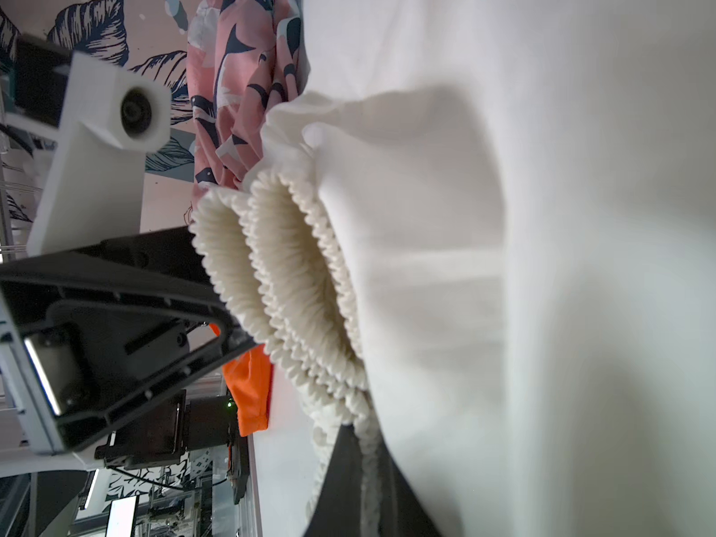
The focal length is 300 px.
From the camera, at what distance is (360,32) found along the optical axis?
0.292ft

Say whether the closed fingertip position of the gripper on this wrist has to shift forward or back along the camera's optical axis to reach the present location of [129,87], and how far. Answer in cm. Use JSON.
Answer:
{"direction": "forward", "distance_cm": 2.5}

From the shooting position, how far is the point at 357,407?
3.35 inches

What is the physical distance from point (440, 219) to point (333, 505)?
0.059m

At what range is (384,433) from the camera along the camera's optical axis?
0.078 m

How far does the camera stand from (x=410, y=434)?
0.073 m

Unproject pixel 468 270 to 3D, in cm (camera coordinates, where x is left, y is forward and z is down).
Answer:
(-2.2, 6.0, 0.0)

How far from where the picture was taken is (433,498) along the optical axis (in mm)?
69

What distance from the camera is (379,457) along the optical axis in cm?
8.1

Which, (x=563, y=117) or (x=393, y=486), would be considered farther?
(x=393, y=486)

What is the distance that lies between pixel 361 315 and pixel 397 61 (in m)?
0.061

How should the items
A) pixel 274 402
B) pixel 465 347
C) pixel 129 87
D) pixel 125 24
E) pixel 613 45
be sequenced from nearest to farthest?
pixel 613 45 < pixel 465 347 < pixel 129 87 < pixel 274 402 < pixel 125 24

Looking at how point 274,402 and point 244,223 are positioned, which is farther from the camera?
point 274,402

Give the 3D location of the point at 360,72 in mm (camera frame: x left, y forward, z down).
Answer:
(-1, 91, -55)

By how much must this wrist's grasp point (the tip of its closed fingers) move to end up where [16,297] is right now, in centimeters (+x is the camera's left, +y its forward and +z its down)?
(11.7, 0.9, -4.1)

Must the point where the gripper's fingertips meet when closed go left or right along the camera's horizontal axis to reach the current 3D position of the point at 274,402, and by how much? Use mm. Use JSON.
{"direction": "left", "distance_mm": 81}

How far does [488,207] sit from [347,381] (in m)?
0.059

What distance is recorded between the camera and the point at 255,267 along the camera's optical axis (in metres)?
0.089

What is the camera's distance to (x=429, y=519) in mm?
60

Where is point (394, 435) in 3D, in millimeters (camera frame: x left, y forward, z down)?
(-9, 76, 39)

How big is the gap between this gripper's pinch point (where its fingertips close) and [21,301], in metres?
0.124

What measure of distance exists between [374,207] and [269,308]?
4.8 cm

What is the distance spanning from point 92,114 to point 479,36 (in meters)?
0.139

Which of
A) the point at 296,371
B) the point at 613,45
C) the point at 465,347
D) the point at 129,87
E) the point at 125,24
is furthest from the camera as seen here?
the point at 125,24

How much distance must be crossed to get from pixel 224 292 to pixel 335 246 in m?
0.044

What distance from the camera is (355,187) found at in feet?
0.221

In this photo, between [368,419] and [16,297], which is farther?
[16,297]
